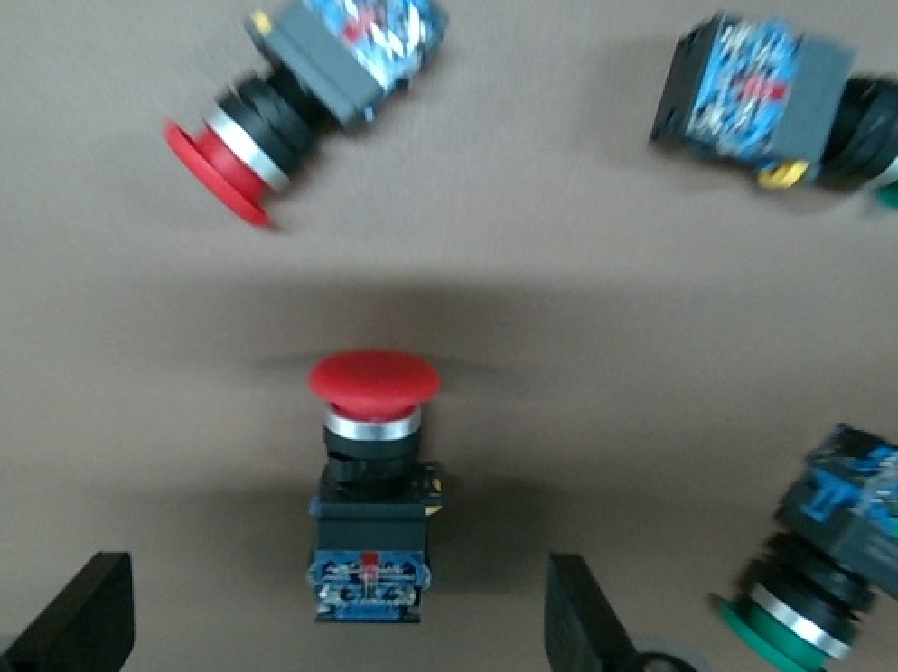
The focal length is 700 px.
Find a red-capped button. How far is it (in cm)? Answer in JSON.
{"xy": [369, 385], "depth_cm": 19.7}
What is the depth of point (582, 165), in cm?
21.5
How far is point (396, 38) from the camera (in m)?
0.182
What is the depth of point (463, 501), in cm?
23.3
